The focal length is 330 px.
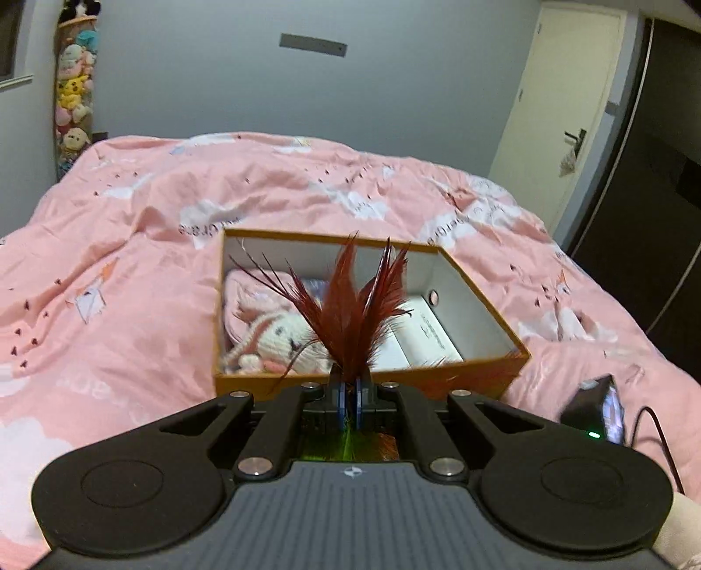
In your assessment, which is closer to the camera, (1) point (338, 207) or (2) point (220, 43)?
(1) point (338, 207)

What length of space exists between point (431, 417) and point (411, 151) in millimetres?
2484

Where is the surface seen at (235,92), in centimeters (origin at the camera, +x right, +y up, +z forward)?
(-72.7, 124.4, 166.3)

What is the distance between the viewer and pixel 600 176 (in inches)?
64.20

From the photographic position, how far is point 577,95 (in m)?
1.584

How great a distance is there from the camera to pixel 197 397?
259mm

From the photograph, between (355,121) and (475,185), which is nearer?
(475,185)

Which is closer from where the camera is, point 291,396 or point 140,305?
point 291,396

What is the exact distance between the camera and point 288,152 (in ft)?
2.898

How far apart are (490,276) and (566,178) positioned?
1.929 meters

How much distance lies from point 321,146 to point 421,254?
0.825 meters

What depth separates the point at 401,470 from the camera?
59 millimetres

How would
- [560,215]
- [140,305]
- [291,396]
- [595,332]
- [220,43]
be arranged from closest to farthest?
[291,396], [140,305], [595,332], [220,43], [560,215]

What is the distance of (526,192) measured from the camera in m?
2.197

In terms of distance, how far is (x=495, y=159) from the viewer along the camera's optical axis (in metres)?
2.457

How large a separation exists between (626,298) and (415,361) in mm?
2016

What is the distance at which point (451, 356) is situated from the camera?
15.80 inches

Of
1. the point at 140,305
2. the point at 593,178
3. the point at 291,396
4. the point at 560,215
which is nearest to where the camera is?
the point at 291,396

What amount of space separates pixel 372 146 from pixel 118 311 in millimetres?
2156

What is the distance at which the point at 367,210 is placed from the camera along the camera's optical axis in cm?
80.7

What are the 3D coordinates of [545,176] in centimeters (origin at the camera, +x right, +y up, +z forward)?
(143.0, 86.7, 200.7)

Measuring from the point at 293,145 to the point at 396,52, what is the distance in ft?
4.481

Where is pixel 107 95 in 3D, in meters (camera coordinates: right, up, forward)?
(-1.536, 1.238, 1.327)
